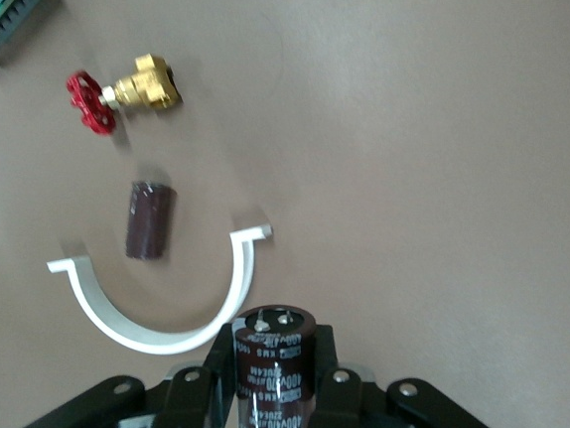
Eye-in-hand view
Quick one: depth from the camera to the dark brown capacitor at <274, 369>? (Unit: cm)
about 12.8 cm
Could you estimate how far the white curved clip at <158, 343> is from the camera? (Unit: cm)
about 32.9 cm
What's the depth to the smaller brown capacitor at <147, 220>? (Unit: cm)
about 31.4 cm
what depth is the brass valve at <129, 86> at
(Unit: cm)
about 30.4 cm
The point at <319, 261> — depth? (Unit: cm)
about 30.9 cm
